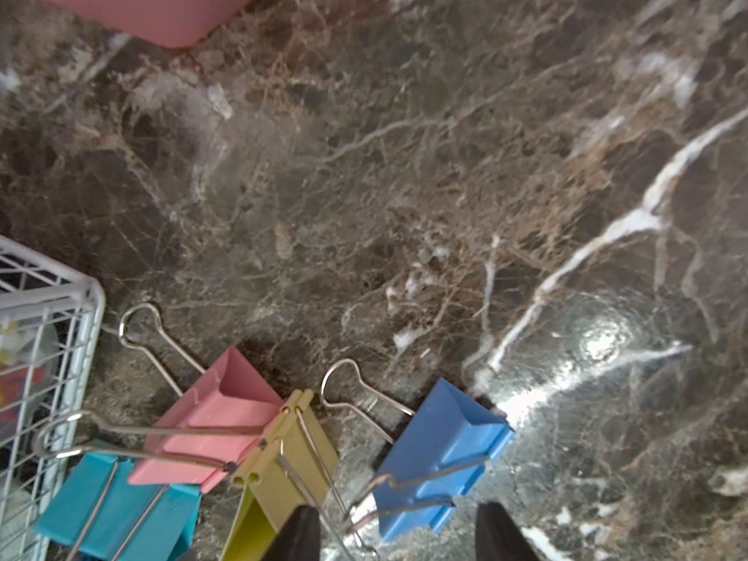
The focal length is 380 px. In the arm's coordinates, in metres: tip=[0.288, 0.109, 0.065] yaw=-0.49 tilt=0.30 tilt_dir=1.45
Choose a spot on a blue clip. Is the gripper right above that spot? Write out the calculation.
Blue clip: pixel (455, 435)
Where the gripper would land: (409, 433)
Error right in the image ~ 0.016 m
Error up in the image ~ 0.006 m
Image right, in the arm's axes = (cos(yaw), sin(yaw)) = (cos(-0.49), sin(-0.49)) = (0.882, -0.471)
Image up, in the arm's axes = (-sin(yaw), cos(yaw)) = (0.471, 0.882)
Move = error right * image right + error up * image up = 0.016 * (0.882, -0.471) + 0.006 * (0.471, 0.882) = (0.017, -0.002) m
New position = tip + move = (0.288, 0.109) + (0.017, -0.002) = (0.305, 0.107) m
Length of the move = sqrt(0.017**2 + (-0.002)**2) = 0.017 m
Lined up (within 0.02 m)? 0.017 < 0.02, so yes
